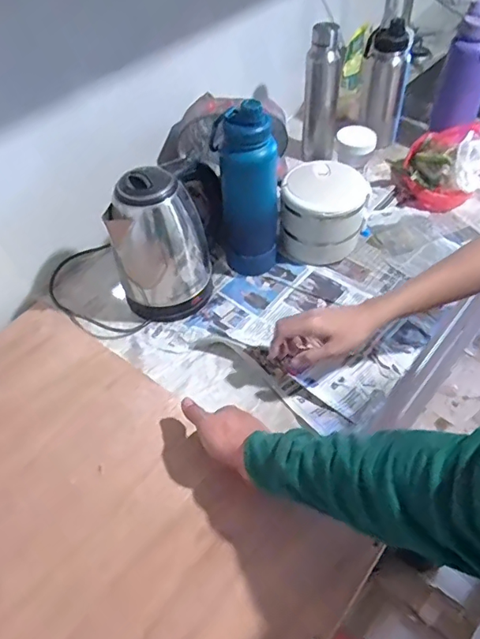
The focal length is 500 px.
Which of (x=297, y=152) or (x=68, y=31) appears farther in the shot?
(x=297, y=152)

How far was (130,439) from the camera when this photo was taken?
2.183ft

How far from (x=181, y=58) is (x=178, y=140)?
0.232 metres

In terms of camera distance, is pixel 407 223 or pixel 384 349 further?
pixel 407 223

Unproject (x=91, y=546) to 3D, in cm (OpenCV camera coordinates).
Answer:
(-16.8, 25.7, 56.2)

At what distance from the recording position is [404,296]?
652mm

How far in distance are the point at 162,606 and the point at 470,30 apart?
44.40 inches

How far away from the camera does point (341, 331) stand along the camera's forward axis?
654mm

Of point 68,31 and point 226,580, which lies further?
point 68,31

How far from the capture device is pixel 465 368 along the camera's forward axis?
5.969 feet

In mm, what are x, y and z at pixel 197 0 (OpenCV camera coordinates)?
(-88, -666, 1034)

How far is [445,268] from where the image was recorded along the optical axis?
66.2 cm

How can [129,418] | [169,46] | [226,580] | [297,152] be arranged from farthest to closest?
[297,152], [169,46], [129,418], [226,580]

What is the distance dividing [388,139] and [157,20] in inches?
22.72

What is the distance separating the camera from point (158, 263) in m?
0.793

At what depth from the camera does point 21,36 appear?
0.942 metres

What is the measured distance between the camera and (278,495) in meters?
0.534

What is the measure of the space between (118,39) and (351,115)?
641 millimetres

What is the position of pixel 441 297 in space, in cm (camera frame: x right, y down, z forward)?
(27.4, -3.0, 67.4)

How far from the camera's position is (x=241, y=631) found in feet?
1.617

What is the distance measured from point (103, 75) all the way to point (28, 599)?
96.5 cm

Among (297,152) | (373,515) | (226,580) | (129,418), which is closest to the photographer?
(373,515)

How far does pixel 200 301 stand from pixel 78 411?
0.271 metres
